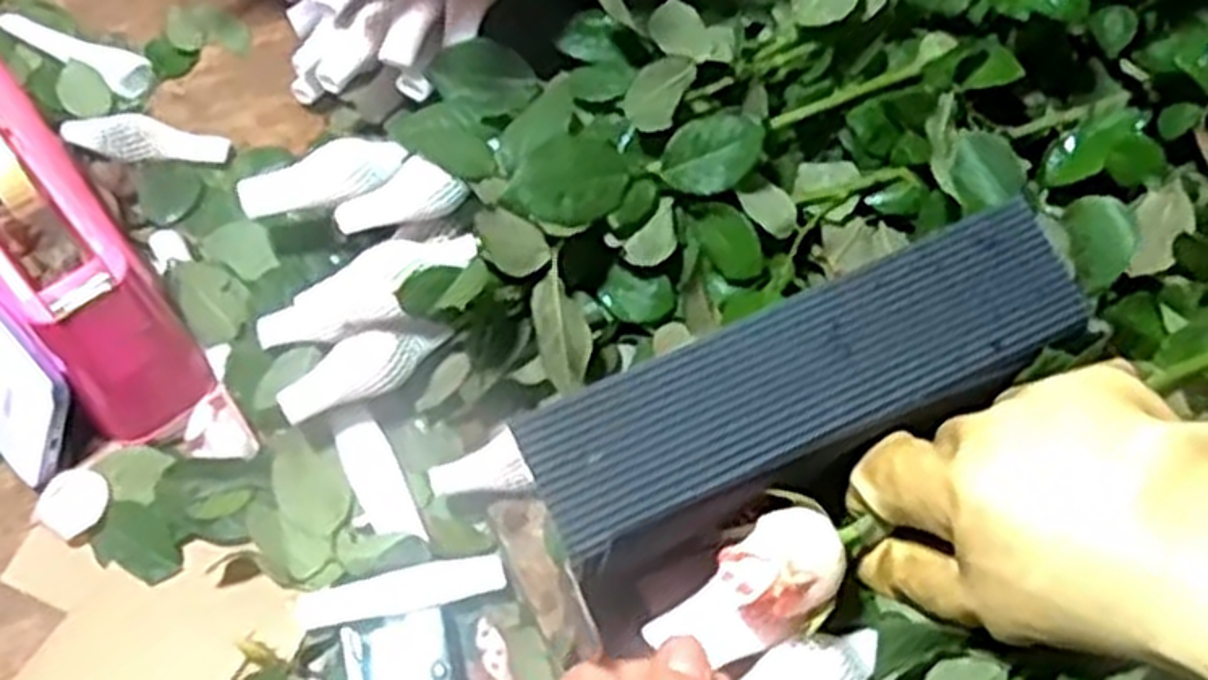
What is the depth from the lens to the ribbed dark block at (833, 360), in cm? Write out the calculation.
Edges: (541, 496), (1066, 264)
Real size parallel to the image plane ≈ 20.0 cm
Size in the image = sqrt((1066 - 541)^2 + (496 - 264)^2) = 574 px
Focal length ≈ 1170 px
Distance from the camera = focal length * real size / size in the image = 1170 * 20.0 / 574 = 40.8 cm
